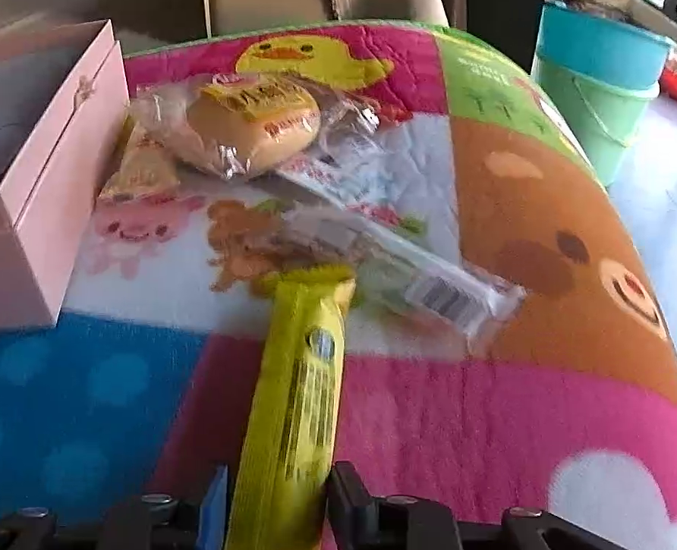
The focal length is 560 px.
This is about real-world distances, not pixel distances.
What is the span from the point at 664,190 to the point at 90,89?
1624mm

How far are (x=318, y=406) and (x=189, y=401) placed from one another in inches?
2.61

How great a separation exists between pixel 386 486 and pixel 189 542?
0.095 meters

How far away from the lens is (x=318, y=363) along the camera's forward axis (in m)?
0.155

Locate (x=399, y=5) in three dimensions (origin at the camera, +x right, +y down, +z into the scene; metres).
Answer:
(0.078, -0.321, 0.619)

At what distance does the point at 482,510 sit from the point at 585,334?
96 millimetres

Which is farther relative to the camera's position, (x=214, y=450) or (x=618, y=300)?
(x=618, y=300)

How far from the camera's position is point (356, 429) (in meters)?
0.187

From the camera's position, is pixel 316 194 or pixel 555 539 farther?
pixel 316 194

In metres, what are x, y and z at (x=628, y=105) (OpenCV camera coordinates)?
(0.701, -0.420, 1.197)

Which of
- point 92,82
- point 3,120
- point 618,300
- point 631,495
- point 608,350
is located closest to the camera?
point 631,495

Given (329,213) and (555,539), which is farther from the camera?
(329,213)

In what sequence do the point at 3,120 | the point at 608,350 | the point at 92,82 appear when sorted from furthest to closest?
the point at 3,120, the point at 92,82, the point at 608,350

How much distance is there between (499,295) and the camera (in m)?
0.235

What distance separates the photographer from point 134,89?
1.264 ft

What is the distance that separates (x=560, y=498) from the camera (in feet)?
0.539

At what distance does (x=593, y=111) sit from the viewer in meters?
1.216

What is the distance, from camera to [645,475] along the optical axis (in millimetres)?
172

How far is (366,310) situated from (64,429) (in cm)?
12.5

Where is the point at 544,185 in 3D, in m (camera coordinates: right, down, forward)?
(0.118, -0.053, 0.307)

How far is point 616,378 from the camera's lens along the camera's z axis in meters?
0.205

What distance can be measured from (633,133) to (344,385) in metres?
1.379

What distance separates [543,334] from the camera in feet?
0.718
